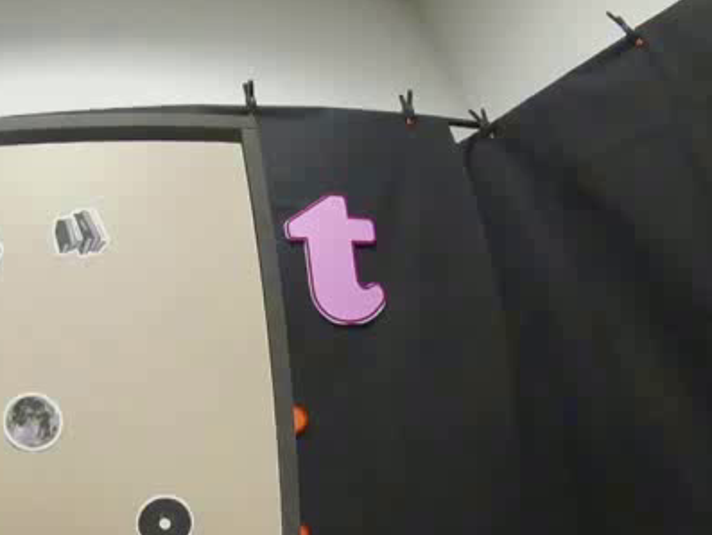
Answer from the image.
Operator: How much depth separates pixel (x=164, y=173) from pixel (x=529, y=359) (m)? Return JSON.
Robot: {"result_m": 0.79}
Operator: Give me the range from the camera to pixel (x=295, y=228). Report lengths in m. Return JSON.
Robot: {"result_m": 1.27}
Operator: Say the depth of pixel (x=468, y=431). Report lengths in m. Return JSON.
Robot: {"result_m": 1.26}
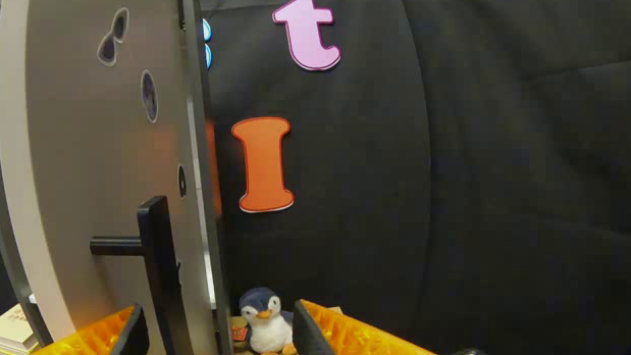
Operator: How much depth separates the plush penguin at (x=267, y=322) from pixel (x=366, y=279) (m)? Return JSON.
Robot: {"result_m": 0.37}
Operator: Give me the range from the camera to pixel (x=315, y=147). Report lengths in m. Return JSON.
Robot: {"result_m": 1.03}
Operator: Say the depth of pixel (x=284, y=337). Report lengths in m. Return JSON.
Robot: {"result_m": 0.72}
